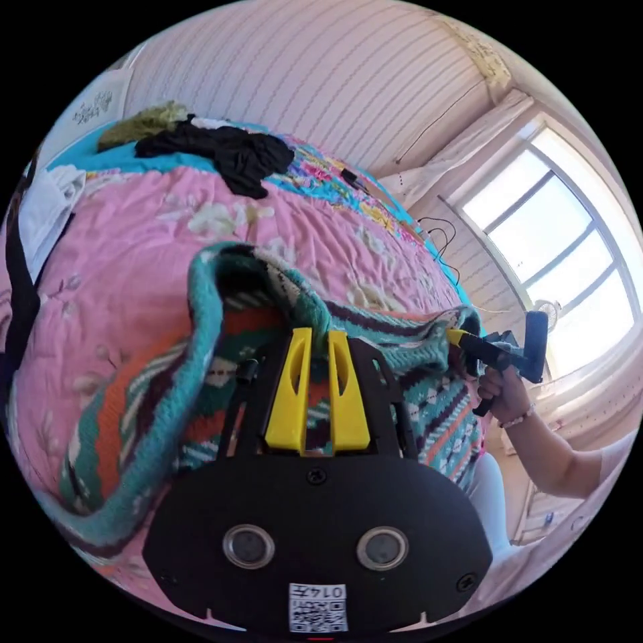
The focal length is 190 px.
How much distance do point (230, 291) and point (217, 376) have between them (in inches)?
4.01

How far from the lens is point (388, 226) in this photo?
0.73 metres

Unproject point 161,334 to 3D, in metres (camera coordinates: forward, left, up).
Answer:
(0.153, 0.168, -0.006)

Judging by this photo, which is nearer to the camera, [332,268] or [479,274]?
[332,268]

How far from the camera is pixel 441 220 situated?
1443 millimetres

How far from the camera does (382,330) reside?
306mm

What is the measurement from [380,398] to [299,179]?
71.1 cm

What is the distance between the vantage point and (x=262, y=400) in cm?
7.4

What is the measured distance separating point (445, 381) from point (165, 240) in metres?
0.56

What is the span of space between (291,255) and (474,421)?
0.56 metres

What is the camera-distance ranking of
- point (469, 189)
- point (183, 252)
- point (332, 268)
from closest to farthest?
point (183, 252) → point (332, 268) → point (469, 189)

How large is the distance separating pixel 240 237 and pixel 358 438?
0.32 m

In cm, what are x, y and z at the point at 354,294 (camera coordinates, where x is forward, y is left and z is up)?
(35.3, -5.9, 6.5)

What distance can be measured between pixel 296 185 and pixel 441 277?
2.446 feet

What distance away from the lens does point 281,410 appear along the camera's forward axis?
7.1 centimetres

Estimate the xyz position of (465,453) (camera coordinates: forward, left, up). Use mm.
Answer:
(285, -307, -272)

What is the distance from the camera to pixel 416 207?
160.9 centimetres

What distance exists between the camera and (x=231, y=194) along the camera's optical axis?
12.06 inches

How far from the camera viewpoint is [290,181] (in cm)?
48.4

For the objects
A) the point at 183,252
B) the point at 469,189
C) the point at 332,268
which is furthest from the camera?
the point at 469,189

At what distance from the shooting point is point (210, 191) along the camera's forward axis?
10.85 inches

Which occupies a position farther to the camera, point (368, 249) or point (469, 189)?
point (469, 189)

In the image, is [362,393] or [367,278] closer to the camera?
[362,393]
